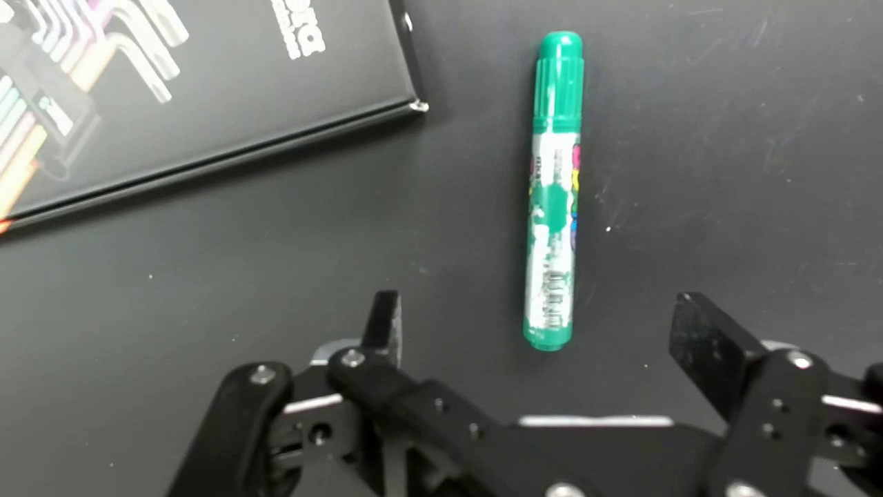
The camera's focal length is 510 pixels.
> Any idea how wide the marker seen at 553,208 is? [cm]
It measures about 1.8 cm.
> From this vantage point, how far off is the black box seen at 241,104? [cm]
Close to 16.6 cm.
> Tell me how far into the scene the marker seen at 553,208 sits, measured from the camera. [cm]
Roughly 18.7 cm from the viewpoint.
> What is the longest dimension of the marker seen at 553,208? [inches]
Best guess, 4.7 in.
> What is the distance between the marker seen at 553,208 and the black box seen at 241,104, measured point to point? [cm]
Straight line: 11.3 cm.
